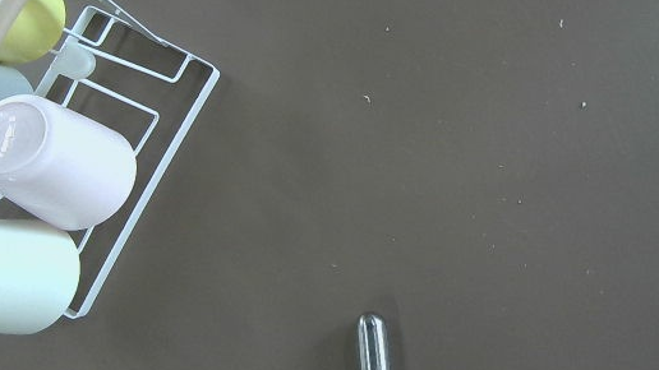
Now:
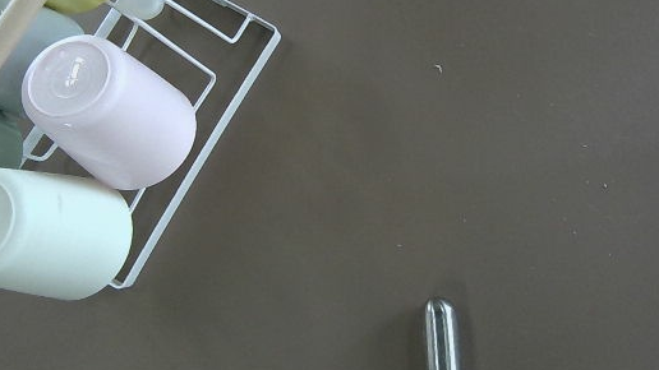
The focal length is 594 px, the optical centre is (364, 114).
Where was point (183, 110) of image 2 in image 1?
[123, 153]
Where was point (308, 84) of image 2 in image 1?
[246, 118]
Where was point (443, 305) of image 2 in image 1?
[374, 319]
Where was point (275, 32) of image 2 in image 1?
[214, 70]
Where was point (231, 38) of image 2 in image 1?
[172, 78]
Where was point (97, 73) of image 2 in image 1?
[36, 130]
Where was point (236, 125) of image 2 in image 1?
[180, 159]
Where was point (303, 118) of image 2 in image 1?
[242, 150]
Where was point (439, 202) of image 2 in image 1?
[370, 223]
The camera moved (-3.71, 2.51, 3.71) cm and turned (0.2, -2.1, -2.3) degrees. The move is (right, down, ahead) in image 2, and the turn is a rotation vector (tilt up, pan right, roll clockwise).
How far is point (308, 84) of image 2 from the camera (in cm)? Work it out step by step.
In image 1: (246, 118)
Lens distortion: small
With the camera's turn undone = (246, 118) rotated by (-0.2, 2.1, 2.3) degrees = (268, 116)
Shift in x = 268 - 308 = -40 px
Pixels from centre = 268 - 364 = -96 px
Depth = (focal length * move right - pixels from centre * move ahead) / shift = (594 * (-3.71) - (-96) * 3.71) / (-40) = (-2203.74 - (-356.16)) / (-40) = -1847.58 / (-40) = 46.2 cm
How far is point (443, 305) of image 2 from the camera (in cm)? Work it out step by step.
In image 1: (374, 319)
Lens distortion: small
With the camera's turn undone = (374, 319) rotated by (-0.2, 2.1, 2.3) degrees = (388, 322)
Shift in x = 388 - 443 = -55 px
Pixels from centre = 388 - 364 = 24 px
Depth = (focal length * move right - pixels from centre * move ahead) / shift = (594 * (-3.71) - 24 * 3.71) / (-55) = (-2203.74 - 89.04) / (-55) = -2292.78 / (-55) = 41.7 cm
